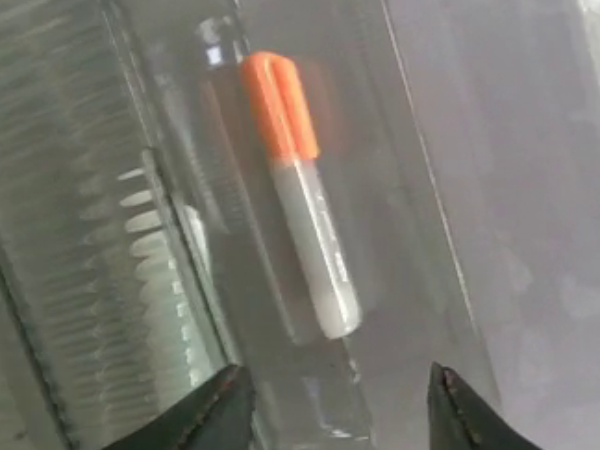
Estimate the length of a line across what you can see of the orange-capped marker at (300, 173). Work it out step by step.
Physical size ≈ 12.4 cm
Edge pixels: (264, 52), (348, 335)
Size in pixels = sqrt((348 - 264)^2 + (335 - 52)^2) = 295 px
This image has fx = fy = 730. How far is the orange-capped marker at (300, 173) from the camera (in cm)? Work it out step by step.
Depth = focal length * physical size / size in pixels = 730 * 12.4 / 295 = 30.7 cm
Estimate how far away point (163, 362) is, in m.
0.161
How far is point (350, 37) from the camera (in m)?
0.328
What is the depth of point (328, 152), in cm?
33.9
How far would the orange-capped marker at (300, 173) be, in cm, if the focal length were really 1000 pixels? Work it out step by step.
Depth = focal length * physical size / size in pixels = 1000 * 12.4 / 295 = 42.0 cm
